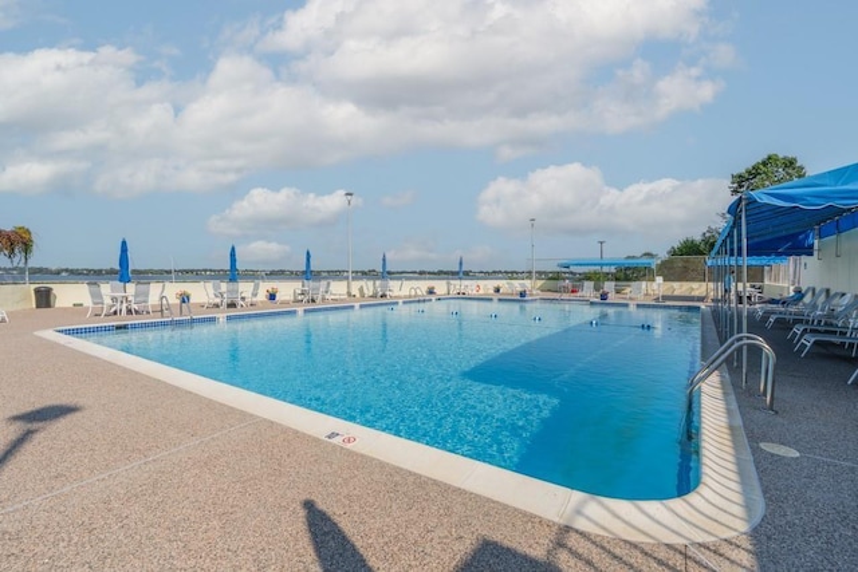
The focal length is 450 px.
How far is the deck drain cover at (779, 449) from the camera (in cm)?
311.2
